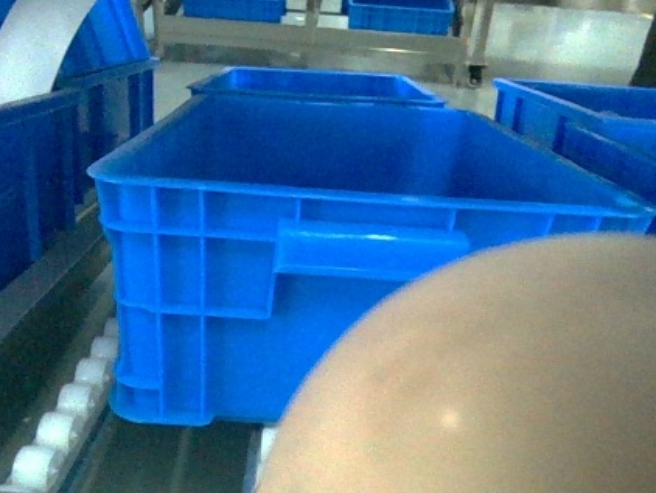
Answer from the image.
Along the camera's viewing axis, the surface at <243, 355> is 14.4 in out.
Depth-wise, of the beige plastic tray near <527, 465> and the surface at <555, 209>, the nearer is the beige plastic tray near <527, 465>.
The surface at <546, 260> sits 3.4 in from the camera.
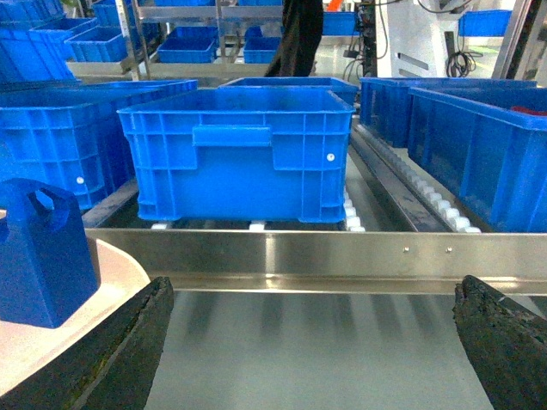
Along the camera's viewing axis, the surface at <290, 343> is 29.3 in out.
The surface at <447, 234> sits 17.6 in from the camera.
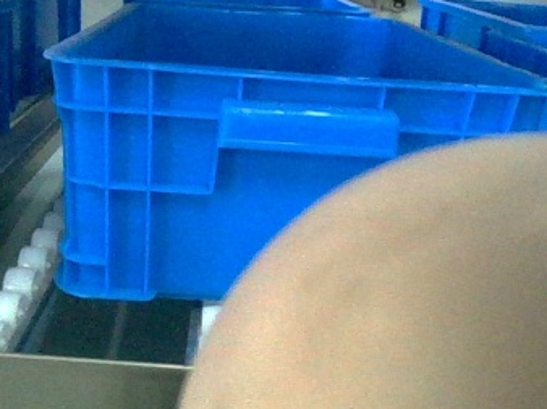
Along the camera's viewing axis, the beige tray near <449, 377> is 2.4 in out.
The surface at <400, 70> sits 28.8 in from the camera.
